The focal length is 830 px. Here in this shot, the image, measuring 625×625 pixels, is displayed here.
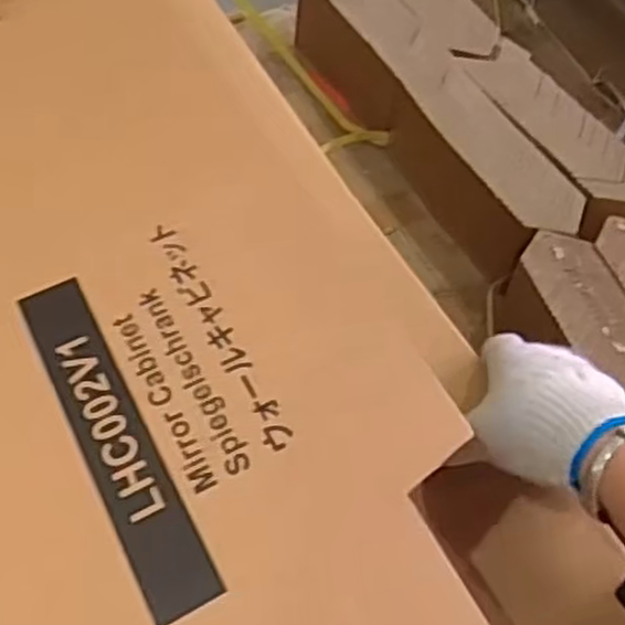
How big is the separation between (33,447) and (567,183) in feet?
1.896

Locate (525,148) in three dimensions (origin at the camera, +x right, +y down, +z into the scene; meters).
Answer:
(0.215, -0.166, 0.834)

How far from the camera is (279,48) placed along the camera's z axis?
1069mm

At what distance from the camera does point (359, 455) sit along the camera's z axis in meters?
0.416

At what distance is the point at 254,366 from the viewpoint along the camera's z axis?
44.7 cm

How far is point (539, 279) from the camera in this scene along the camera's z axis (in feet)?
2.408

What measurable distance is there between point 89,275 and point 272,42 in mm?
696

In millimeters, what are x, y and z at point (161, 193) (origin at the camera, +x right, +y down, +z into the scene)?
(-92, -73, 510)

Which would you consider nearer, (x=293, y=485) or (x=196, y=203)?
(x=293, y=485)

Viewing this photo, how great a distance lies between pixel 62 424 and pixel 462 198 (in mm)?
538

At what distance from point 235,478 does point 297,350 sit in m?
0.079

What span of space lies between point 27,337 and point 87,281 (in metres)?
0.045

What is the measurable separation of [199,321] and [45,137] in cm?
17.9

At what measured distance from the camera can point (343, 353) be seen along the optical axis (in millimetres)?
456

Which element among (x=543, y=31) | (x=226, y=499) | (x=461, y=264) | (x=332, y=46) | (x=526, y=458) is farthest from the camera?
(x=543, y=31)

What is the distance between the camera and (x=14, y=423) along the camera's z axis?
432 mm

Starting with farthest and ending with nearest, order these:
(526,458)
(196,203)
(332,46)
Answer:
(332,46), (196,203), (526,458)

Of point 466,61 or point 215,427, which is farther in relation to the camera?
point 466,61

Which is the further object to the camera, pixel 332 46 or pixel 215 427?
pixel 332 46

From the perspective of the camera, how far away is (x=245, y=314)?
46.6 centimetres

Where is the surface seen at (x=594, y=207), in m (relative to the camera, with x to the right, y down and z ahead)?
(0.271, -0.101, 0.791)

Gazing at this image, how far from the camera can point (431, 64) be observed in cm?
88.9

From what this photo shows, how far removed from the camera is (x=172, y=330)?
0.458m
